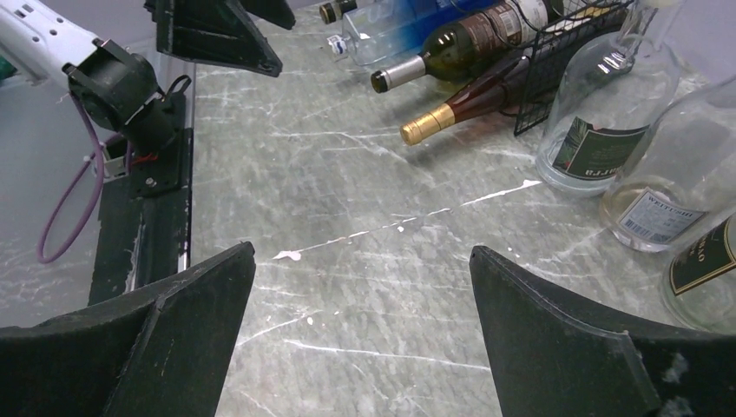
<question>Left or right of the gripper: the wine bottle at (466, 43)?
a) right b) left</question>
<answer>a</answer>
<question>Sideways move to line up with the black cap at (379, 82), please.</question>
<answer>11 mm right</answer>
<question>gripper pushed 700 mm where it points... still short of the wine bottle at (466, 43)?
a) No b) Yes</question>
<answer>a</answer>
